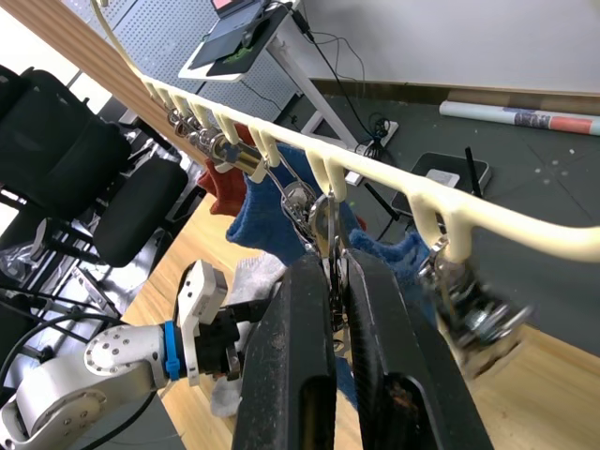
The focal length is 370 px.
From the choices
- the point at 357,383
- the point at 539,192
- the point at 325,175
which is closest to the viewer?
the point at 357,383

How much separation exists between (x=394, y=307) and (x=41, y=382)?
0.31 m

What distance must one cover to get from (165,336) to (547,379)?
316 mm

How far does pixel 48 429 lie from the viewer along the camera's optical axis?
0.26m

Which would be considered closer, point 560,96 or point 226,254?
point 226,254

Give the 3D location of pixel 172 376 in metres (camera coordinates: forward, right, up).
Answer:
(0.313, -0.109, -0.132)

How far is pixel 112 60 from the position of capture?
1.268ft

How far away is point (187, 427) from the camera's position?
0.40 m

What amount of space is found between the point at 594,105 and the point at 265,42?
925mm

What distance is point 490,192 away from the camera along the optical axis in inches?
42.44

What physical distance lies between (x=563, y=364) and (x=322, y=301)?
12.05 inches

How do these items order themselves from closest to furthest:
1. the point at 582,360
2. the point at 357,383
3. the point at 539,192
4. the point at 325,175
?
the point at 357,383, the point at 325,175, the point at 582,360, the point at 539,192

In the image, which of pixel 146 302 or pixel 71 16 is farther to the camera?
pixel 146 302

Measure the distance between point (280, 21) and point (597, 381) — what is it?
1.06 meters

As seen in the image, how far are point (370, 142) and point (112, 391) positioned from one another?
1.31 m

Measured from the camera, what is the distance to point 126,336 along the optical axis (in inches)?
12.38

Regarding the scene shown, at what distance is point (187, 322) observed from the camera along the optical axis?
0.988 feet

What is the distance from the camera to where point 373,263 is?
0.09 m

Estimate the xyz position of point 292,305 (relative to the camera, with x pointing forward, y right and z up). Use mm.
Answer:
(73, -1, -16)

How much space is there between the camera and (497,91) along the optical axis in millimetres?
1169

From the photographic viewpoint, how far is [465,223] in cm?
8.4

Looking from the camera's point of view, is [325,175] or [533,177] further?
[533,177]

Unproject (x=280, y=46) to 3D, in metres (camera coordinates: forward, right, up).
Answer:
(1.103, -0.056, 0.535)
